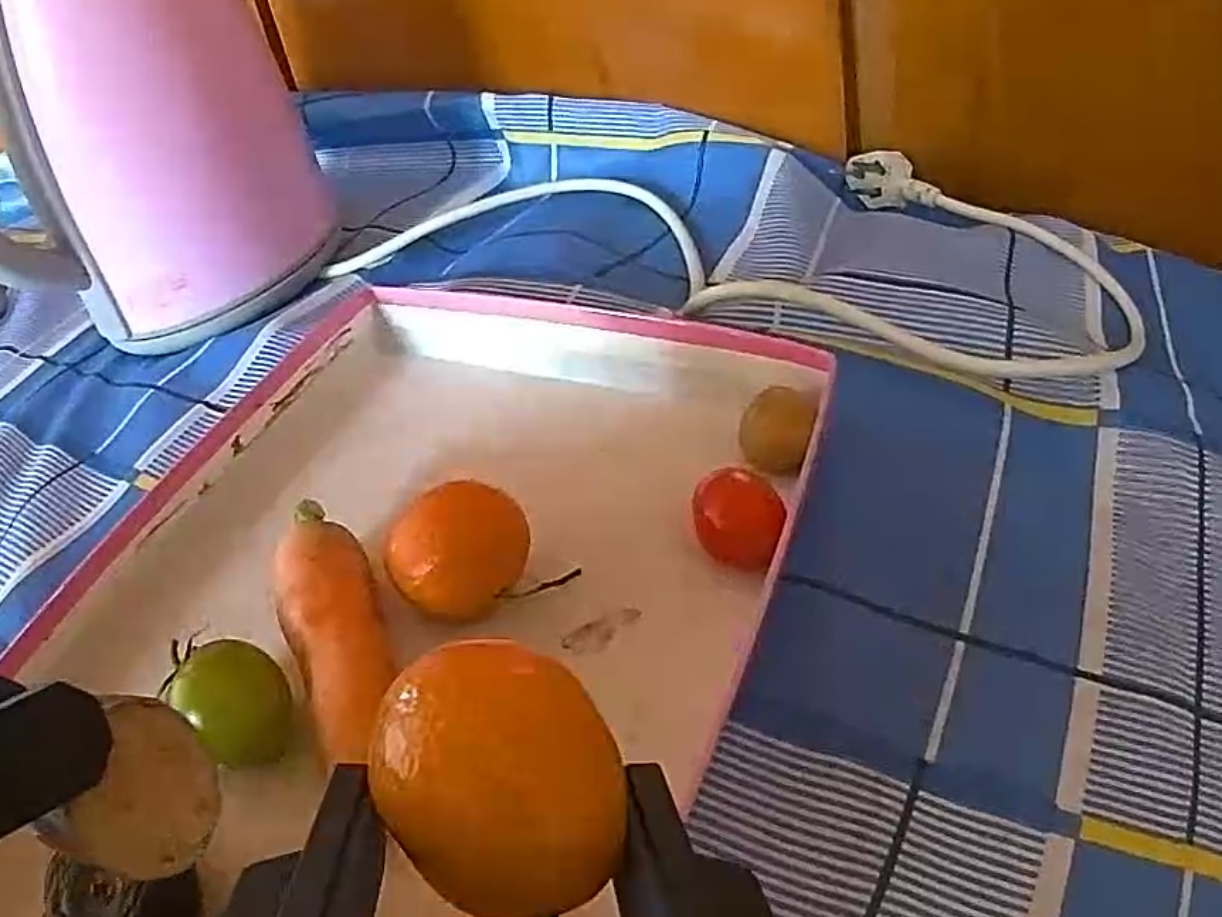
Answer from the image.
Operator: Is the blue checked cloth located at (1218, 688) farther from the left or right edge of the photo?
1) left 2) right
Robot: 1
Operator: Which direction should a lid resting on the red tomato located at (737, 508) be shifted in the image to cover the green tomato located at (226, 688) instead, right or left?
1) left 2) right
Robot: 1
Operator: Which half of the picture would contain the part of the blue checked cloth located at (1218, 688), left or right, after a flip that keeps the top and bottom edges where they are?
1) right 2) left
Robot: 2
